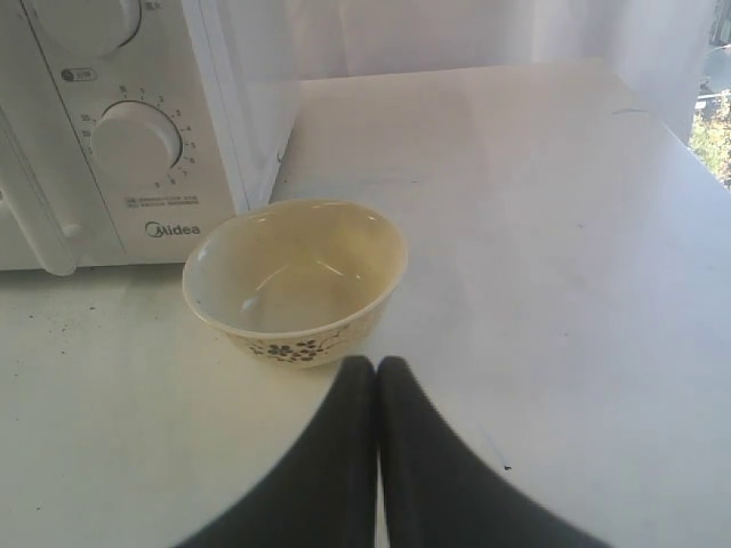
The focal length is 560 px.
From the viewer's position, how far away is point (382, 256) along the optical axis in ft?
1.137

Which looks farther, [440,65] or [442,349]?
[440,65]

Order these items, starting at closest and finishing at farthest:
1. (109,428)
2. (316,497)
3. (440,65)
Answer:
(316,497), (109,428), (440,65)

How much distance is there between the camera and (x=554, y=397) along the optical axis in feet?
0.961

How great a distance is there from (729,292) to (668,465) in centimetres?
14.4

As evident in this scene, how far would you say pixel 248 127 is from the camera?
40.8 centimetres

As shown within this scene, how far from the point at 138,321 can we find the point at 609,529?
0.285 metres

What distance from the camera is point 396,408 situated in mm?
93

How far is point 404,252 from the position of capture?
0.310m

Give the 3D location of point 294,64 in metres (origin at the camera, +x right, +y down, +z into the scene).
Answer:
(-0.075, -0.201, 0.600)

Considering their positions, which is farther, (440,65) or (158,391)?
(440,65)

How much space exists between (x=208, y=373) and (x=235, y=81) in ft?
0.640

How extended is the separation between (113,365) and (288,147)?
29.5 cm

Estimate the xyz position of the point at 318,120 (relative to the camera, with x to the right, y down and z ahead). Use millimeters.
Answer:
(-50, -145, 613)

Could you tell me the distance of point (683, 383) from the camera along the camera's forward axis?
0.295 m

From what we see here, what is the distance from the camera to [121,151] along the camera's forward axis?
0.330 metres

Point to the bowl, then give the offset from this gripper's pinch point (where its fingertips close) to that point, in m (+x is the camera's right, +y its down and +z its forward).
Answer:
(295,280), offset (-0.048, -0.016, 0.255)

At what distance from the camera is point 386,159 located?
1.732 feet
